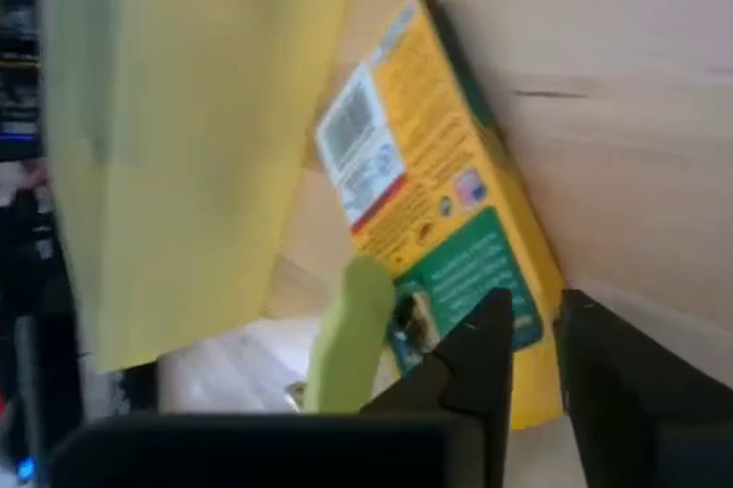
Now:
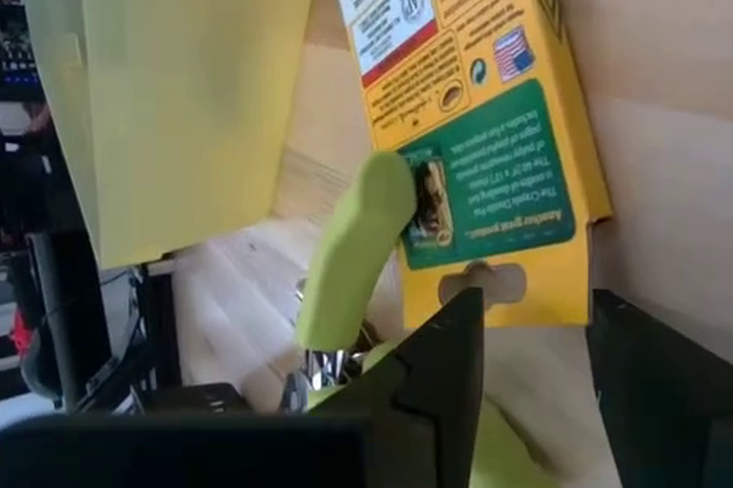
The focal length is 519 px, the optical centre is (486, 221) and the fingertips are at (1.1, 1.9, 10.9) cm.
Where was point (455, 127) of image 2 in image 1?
[432, 258]
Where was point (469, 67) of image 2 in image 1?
[438, 204]
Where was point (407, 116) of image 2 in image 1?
[391, 255]
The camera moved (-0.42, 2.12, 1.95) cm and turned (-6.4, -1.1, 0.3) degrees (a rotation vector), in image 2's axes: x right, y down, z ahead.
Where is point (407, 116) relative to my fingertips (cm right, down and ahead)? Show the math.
Match in image 1: (391, 255)
Lens distortion: small
Corrected for the turn = (391, 255) rotated by (6.4, 1.1, -0.3) degrees = (401, 197)
Shift in y = 197 − 116 = 81 px
Pixels from centre = 197 − 221 = -24 px
Depth = (focal length × move down − pixels from centre × move ahead) / shift = (519 × 2.12 − (-24) × 1.95) / 81 = (1100.28 − (-46.8)) / 81 = 1147.08 / 81 = 14.2 cm
Right of the camera = (x − centre x) × depth / focal length = (407 − 486) × 14.2 / 519 = -2.2 cm
Down from the camera = (y − centre y) × depth / focal length = (116 − 221) × 14.2 / 519 = -2.9 cm
From the fingertips = (right, down, depth) − fingertips = (-2.2, -2.9, 14.2) − (1.1, 1.9, 10.9) = (-3.3, -4.8, 3.3) cm
Between the fingers? no
